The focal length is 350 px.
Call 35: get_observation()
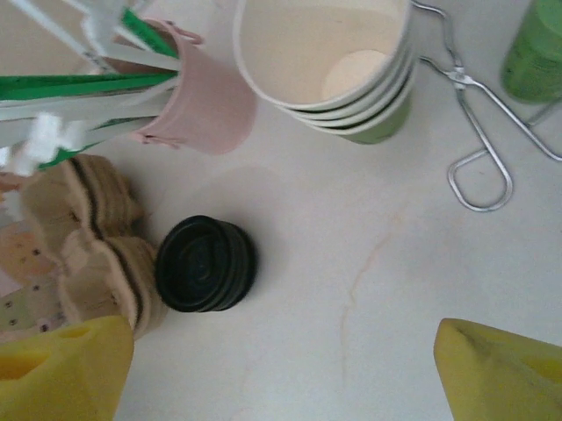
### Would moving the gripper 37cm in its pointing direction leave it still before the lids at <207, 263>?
no

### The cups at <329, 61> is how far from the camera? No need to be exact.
about 26cm

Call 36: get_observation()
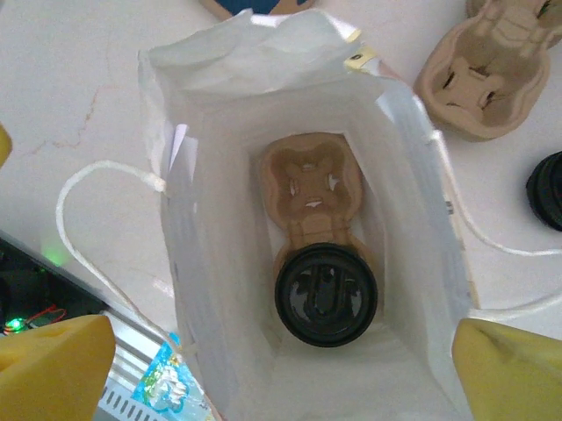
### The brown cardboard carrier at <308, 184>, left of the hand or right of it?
right

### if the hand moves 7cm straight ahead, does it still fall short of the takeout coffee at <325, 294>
yes

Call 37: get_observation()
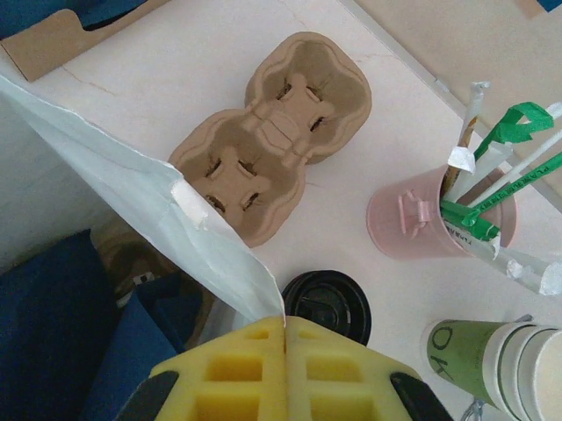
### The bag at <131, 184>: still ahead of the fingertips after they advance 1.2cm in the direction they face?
yes

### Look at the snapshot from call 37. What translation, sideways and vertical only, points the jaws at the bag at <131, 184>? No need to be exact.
left: 5cm, then up: 3cm

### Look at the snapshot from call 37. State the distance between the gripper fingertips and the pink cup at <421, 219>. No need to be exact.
about 25cm

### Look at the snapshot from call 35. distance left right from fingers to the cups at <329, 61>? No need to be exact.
right: 3cm

